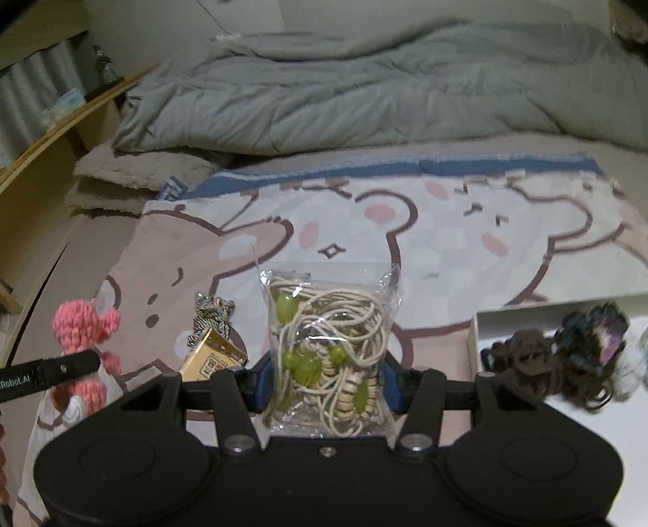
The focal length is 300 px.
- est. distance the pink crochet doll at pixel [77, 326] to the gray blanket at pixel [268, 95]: 63 centimetres
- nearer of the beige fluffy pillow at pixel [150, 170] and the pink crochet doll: The pink crochet doll
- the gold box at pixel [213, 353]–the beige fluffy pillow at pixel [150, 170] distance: 52 centimetres
